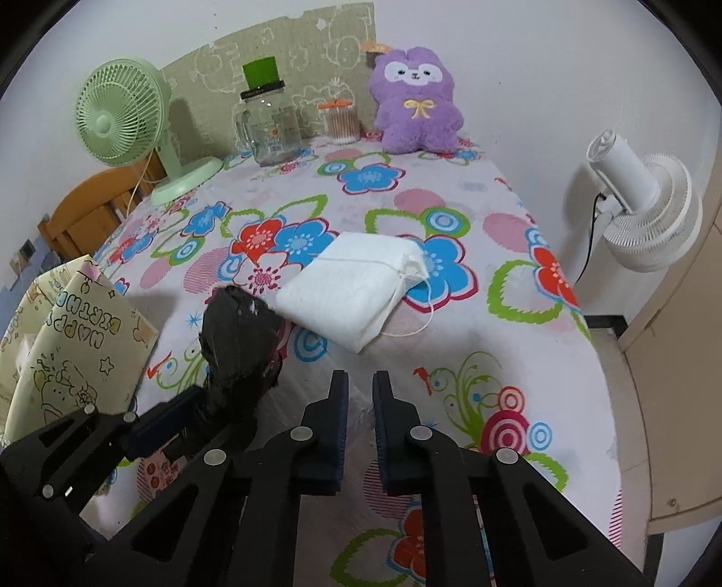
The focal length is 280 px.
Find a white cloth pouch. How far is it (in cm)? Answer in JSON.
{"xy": [357, 289], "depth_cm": 16.3}
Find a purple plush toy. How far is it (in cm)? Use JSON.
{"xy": [415, 102], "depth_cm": 31.3}
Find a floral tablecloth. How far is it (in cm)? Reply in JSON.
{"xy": [451, 217], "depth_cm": 24.6}
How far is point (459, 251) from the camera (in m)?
0.214
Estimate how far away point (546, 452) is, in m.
0.111
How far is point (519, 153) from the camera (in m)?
0.451
